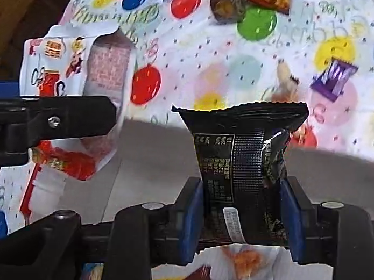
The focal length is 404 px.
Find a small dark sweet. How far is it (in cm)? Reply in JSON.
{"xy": [227, 7], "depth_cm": 43.0}
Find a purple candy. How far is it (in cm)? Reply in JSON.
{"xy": [333, 77], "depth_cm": 37.5}
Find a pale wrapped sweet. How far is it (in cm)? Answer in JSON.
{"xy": [285, 83], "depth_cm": 38.6}
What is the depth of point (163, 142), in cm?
31.3
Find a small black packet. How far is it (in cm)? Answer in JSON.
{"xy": [243, 163], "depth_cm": 12.5}
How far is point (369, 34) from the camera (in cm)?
38.9
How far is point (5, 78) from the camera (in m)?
0.667
